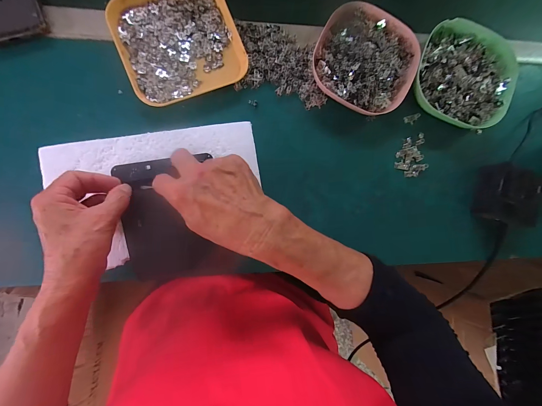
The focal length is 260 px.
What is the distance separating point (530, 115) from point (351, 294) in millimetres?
410

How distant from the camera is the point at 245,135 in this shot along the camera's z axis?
32.3cm

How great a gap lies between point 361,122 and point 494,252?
0.275 m

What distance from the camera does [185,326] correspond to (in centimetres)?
32.2

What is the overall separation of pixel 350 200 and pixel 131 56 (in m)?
0.338

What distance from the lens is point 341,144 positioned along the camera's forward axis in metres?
0.360

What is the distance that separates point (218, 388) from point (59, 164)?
0.965ft

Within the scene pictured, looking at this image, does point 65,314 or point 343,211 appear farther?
point 343,211

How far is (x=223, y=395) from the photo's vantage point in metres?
0.215

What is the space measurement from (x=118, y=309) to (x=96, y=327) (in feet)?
0.145

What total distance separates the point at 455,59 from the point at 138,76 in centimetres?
42.0

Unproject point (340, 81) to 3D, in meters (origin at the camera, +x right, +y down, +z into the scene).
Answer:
(0.090, -0.157, 0.331)

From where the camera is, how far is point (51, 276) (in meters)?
0.214

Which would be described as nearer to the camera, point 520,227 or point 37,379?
point 37,379

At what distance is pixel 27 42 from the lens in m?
0.314

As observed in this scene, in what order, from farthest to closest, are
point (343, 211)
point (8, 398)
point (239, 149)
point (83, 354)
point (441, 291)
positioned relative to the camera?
point (441, 291) → point (83, 354) → point (343, 211) → point (239, 149) → point (8, 398)

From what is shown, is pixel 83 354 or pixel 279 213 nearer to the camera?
pixel 279 213

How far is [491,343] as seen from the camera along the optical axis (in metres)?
0.493

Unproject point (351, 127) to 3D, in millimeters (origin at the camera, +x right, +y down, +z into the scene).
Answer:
(113, -106, 359)

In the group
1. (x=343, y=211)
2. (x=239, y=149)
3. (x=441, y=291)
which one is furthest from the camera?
(x=441, y=291)

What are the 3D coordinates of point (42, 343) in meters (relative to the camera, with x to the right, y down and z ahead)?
(-0.188, 0.115, 0.210)

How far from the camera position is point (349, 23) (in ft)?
1.115

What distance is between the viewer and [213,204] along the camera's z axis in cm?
21.8
